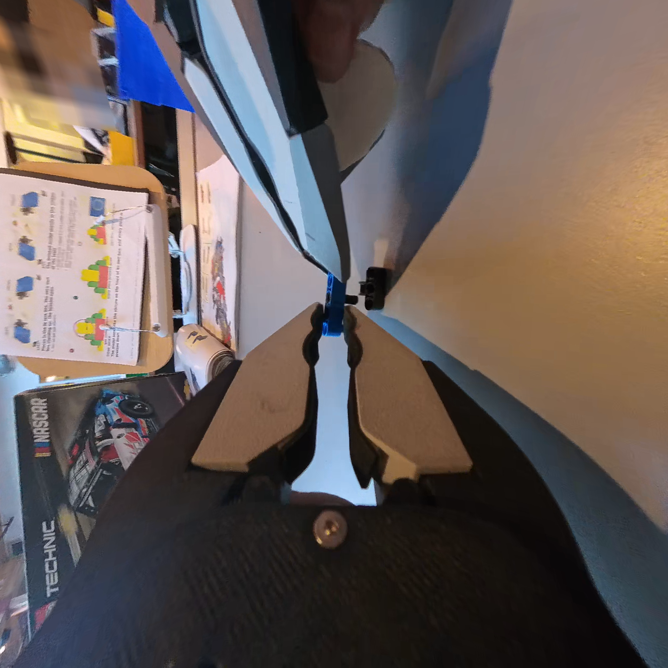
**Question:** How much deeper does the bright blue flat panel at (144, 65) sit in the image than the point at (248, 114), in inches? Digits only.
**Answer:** 9.8

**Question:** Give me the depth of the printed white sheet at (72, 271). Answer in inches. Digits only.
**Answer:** 17.8

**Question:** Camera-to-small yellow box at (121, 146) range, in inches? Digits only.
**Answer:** 58.7

